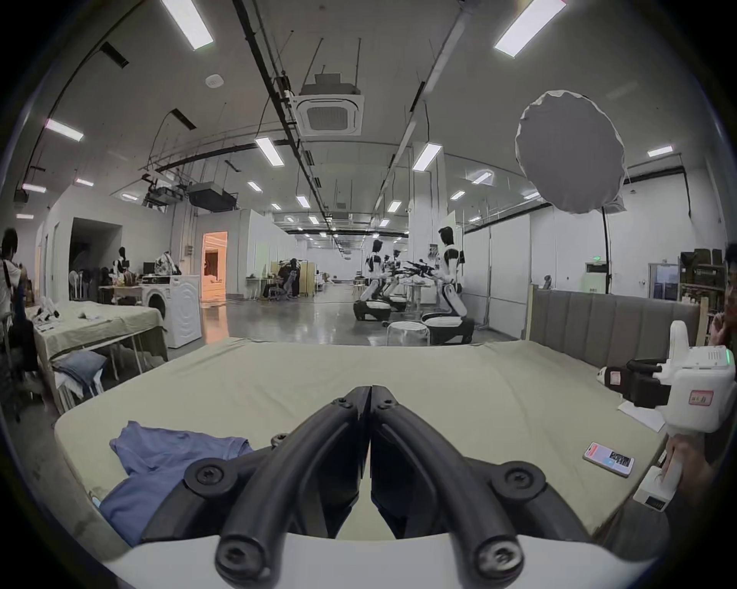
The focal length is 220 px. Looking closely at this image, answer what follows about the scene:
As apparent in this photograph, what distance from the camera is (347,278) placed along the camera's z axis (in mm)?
8191

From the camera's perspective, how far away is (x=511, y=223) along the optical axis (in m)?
2.699

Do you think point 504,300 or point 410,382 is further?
point 504,300

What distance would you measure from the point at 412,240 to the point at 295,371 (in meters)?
6.107

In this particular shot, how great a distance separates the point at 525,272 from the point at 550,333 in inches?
74.07

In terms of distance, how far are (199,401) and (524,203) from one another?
1077.8 cm

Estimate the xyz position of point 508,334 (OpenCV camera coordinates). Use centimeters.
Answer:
(210.4, 59.5, 283.6)

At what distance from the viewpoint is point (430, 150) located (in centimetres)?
365.0

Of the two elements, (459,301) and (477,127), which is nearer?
(459,301)

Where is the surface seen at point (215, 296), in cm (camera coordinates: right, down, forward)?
(-542.1, 4.7, 652.7)

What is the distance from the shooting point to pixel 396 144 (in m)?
5.944

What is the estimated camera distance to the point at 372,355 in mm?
1035

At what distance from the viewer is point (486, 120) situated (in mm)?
4002

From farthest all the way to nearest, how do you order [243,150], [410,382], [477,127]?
[477,127]
[243,150]
[410,382]

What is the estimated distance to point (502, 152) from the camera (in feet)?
17.439

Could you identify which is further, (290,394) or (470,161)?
(470,161)

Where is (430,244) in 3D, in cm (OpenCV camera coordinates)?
(183.8, -152.7, 626.5)

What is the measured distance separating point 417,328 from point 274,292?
6.431 meters

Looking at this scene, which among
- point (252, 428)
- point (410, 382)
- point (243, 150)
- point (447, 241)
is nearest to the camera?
point (252, 428)

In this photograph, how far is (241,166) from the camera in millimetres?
6544

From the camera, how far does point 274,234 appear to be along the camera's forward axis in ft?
25.519

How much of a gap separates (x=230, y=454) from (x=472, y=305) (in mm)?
4325

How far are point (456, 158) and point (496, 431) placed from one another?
838.7 centimetres
